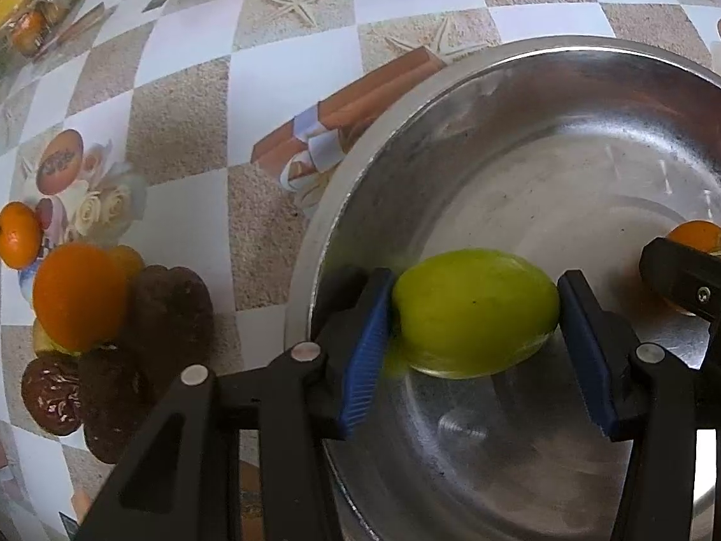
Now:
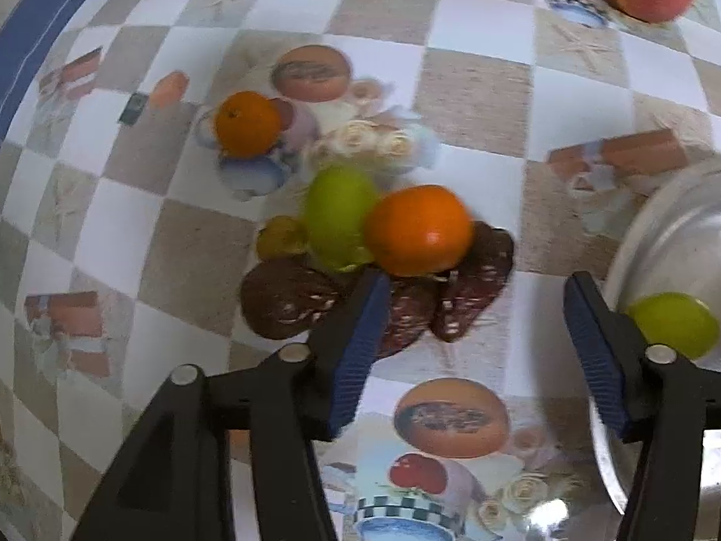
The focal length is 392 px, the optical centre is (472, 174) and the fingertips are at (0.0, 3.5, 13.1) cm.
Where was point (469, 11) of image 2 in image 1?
[176, 29]
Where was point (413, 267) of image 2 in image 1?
[71, 344]
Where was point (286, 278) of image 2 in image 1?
[38, 375]
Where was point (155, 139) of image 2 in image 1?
out of view
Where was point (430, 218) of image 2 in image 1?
[54, 290]
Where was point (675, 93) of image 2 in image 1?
[428, 3]
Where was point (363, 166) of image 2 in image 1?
[94, 240]
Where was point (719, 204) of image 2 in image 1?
[530, 113]
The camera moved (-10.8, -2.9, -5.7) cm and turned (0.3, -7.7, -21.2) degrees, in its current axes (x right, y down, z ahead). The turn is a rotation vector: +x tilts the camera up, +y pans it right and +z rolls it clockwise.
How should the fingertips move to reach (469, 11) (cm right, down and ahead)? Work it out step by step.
Same point in image 1: (176, 29)
Lens distortion: too large to triangulate
Depth by eye ≈ 25.2 cm
Right of the camera ≈ -0.2 cm
Down from the camera ≈ -11.2 cm
From the fingertips = (right, down, depth) − fingertips = (-0.2, -11.2, 25.2) − (0.0, 3.5, 13.1) = (-0.2, -14.7, 12.1) cm
Between the fingers? no
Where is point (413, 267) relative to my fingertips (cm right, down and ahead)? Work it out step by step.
Same point in image 1: (71, 344)
Lens distortion: too large to triangulate
Depth by eye ≈ 14.0 cm
Right of the camera = (x − centre x) × depth / focal length = (413 − 472) × 14.0 / 392 = -2.1 cm
Down from the camera = (y − centre y) × depth / focal length = (267 − 174) × 14.0 / 392 = 3.3 cm
From the fingertips = (right, down, depth) − fingertips = (-2.1, 3.3, 14.0) − (0.0, 3.5, 13.1) = (-2.1, -0.2, 0.9) cm
Between the fingers? maybe
